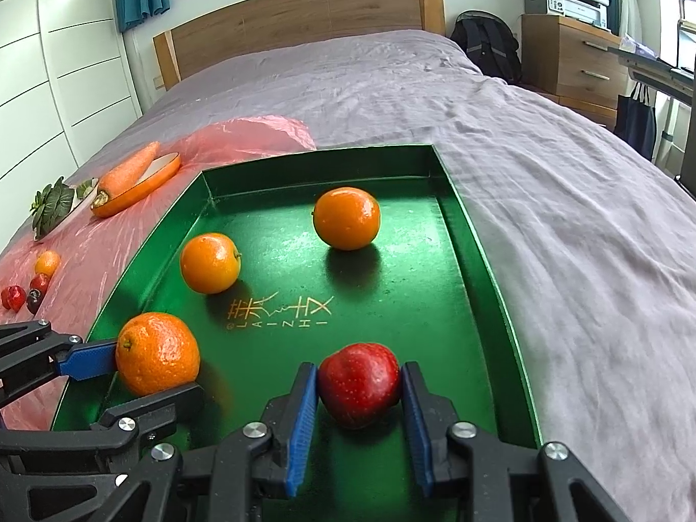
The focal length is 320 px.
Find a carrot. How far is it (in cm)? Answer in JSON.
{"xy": [119, 178], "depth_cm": 35.4}
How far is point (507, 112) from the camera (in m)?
0.396
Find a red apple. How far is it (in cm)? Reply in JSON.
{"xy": [357, 381], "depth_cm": 10.7}
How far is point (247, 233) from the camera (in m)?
0.231
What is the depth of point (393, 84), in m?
0.615
